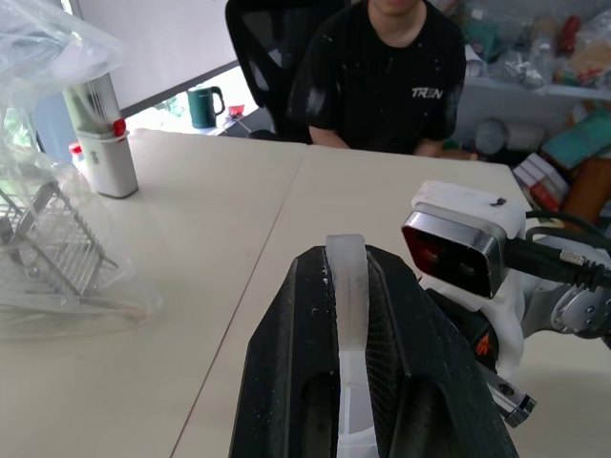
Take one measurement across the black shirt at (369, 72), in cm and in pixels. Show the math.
Physical span ≈ 40.2 cm
Edge pixels: (302, 64), (462, 83)
Span in the image = √((462 - 302)² + (83 - 64)²) = 161 px
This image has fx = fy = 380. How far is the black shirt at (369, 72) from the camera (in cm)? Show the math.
Distance = focal length × physical span / span in the image = 380 × 40.2 / 161 = 94.9 cm
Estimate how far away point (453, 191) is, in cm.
16.9
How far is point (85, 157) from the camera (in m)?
0.542
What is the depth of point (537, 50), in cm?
130.8
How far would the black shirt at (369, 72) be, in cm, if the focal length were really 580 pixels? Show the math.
Distance = focal length × physical span / span in the image = 580 × 40.2 / 161 = 144.8 cm
